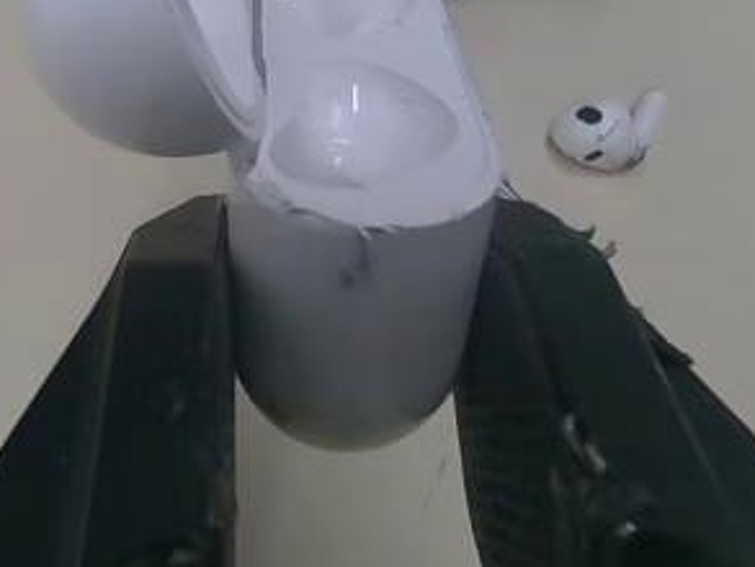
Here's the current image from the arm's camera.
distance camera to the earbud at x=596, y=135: 0.22m
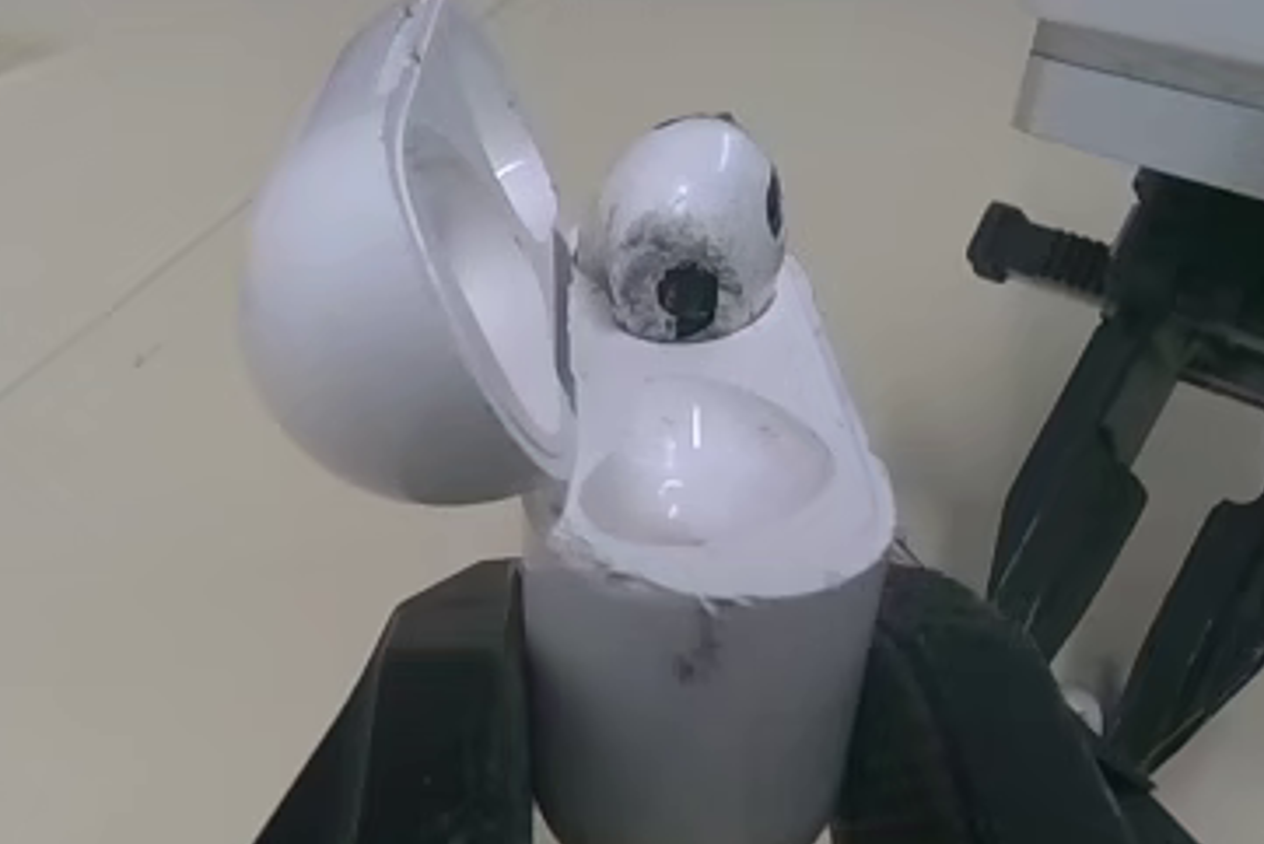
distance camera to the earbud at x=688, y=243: 0.08m
